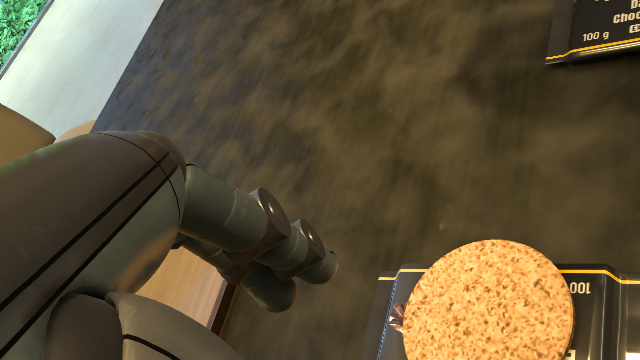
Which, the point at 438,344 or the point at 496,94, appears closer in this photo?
the point at 438,344

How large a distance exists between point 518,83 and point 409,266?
164mm

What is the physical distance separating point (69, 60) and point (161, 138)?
10.980ft

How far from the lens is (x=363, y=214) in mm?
466

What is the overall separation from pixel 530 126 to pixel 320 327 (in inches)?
8.01

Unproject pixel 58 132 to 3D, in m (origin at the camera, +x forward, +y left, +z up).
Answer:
(2.714, 1.168, 0.212)

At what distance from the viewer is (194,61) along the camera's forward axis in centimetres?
77.9

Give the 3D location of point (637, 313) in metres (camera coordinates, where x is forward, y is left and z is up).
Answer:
(0.312, -0.163, -0.069)

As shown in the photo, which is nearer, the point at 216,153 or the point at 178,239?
the point at 178,239

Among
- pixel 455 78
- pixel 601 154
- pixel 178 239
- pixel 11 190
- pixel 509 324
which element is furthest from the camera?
pixel 455 78

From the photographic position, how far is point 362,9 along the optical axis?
62.6 centimetres

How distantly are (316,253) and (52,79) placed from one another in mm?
3307

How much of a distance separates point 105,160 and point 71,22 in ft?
12.512

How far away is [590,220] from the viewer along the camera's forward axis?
36.1 centimetres

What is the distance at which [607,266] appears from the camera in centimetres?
32.9

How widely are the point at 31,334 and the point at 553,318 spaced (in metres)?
0.298

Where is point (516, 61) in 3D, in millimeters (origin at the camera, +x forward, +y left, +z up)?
(465, -150, 91)

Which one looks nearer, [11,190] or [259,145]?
[11,190]

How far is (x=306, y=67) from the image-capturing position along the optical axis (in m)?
0.624

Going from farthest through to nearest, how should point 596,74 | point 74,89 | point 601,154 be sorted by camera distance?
point 74,89
point 596,74
point 601,154

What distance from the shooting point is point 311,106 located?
1.909 feet

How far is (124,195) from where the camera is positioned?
0.110m

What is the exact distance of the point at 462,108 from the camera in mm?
470
